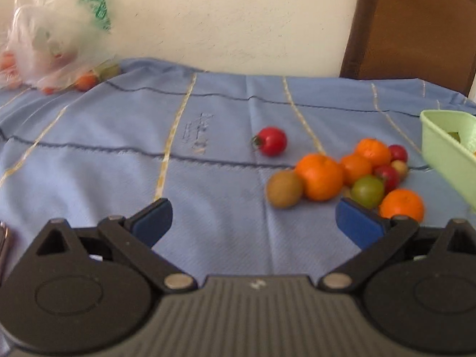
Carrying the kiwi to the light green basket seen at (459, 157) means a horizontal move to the right in the frame.
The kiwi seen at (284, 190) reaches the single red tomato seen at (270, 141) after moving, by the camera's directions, 1 cm left, 3 cm up and 6 cm forward.
